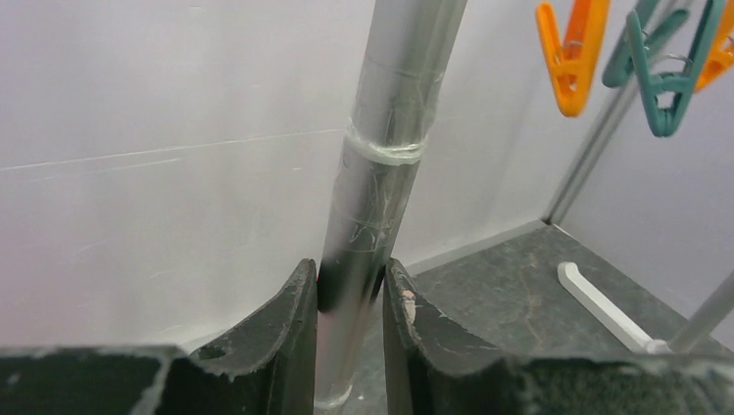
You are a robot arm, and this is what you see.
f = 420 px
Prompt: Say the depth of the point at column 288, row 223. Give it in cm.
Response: Around 46.7 cm.

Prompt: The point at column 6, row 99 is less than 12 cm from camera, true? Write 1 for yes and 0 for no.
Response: 0

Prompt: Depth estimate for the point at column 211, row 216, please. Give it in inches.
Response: Around 15.9 in.

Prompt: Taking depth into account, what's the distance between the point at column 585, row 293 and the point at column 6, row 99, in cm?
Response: Around 71.7 cm.

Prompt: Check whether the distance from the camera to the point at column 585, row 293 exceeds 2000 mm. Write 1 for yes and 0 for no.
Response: 0

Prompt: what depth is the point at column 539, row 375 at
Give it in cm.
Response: Around 3.3 cm.

